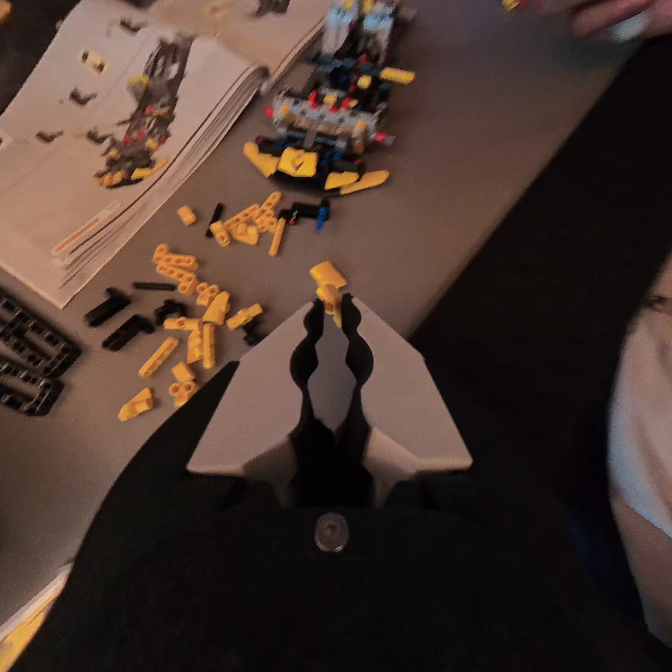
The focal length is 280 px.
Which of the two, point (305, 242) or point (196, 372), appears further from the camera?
point (305, 242)

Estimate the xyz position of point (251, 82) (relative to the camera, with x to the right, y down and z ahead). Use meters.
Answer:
(-0.076, -0.227, 0.253)

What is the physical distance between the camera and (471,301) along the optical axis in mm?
178

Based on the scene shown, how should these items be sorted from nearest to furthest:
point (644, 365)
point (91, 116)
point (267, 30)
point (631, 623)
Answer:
point (631, 623)
point (644, 365)
point (91, 116)
point (267, 30)

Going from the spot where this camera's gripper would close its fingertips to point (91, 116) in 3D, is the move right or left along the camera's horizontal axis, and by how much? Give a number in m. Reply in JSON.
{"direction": "left", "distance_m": 0.226}

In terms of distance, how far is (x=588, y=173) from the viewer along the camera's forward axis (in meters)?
0.20

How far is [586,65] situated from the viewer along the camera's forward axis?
262 millimetres

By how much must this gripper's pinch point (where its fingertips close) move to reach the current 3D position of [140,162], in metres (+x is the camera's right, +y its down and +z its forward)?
(-0.171, -0.137, 0.093)

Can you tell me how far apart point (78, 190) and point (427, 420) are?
330 mm

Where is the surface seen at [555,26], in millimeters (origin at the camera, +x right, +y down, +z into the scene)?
(218, -308, 280)

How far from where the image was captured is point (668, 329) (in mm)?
200

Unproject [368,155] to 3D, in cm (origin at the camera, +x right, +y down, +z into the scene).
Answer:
(2.8, -15.6, 24.3)

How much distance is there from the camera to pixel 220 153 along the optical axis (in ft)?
0.82

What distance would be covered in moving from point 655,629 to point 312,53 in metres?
0.48

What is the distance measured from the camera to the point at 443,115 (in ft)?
0.83

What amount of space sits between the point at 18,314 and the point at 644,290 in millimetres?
420

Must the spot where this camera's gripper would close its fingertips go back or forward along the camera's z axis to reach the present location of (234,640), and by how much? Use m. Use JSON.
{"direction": "back", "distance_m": 0.114}

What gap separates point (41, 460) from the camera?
0.18 metres

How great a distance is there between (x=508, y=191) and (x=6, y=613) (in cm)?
42.1

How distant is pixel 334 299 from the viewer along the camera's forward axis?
0.518 feet

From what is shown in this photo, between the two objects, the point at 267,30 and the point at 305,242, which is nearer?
the point at 305,242

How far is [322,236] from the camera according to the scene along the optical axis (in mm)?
221

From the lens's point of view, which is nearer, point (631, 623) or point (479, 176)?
point (631, 623)

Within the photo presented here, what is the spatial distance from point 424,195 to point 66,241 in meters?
0.29

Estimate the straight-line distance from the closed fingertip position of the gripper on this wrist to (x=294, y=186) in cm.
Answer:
14.2

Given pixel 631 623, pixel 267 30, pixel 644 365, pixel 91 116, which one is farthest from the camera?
pixel 267 30

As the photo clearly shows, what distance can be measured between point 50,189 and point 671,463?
0.51 m
